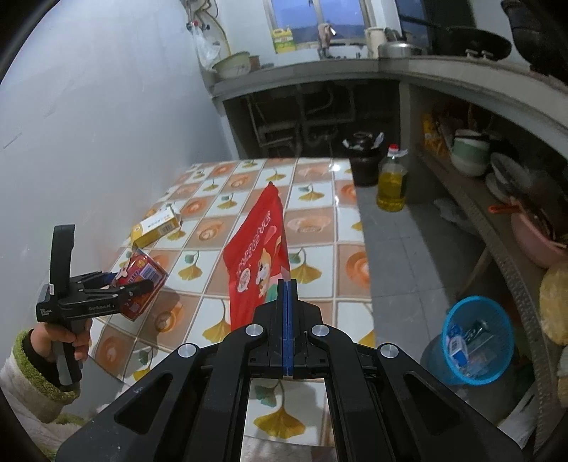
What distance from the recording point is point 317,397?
0.565 feet

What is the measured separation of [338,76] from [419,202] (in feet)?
2.618

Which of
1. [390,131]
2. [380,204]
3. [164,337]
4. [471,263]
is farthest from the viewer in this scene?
[390,131]

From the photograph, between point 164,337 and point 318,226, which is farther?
point 318,226

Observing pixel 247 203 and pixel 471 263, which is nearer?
pixel 247 203

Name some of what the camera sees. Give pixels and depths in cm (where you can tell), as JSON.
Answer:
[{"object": "dark jar", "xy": [362, 162], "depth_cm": 114.2}, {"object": "red pouch", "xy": [257, 256]}, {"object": "tiled table", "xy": [319, 227], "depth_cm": 36.8}, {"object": "blue basket", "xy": [476, 341]}]

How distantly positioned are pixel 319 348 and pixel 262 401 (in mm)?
172

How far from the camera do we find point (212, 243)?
0.393 metres

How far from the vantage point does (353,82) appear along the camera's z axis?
103.4cm

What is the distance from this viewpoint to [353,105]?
117.8 centimetres

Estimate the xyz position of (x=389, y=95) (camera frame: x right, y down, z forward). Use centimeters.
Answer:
(65.8, -91.8, 112.3)

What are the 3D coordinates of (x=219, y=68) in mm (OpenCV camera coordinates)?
(-395, -922, 917)

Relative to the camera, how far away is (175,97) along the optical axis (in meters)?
0.691

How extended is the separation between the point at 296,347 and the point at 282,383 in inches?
6.41

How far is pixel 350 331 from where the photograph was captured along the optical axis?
0.222 meters

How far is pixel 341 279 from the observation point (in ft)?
0.917

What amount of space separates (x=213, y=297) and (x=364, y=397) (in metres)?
0.288

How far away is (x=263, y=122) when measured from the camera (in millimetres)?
1511
